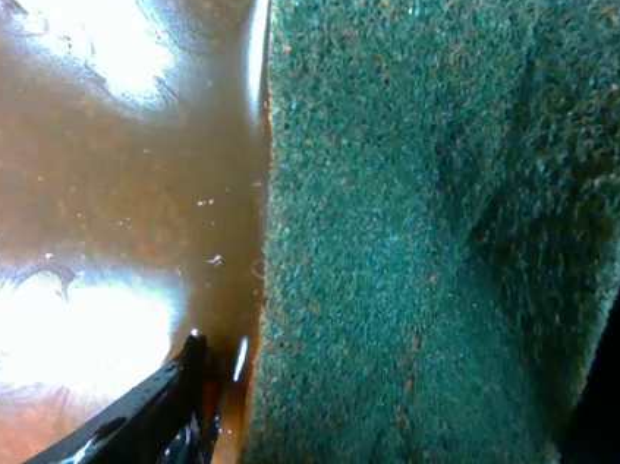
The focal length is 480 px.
Question: Do we move right or left to line up with the coarse green sponge?
Answer: right

Question: Do the fingers need to come up or go down in the wrist cam's view to aim at the coarse green sponge?
Answer: up

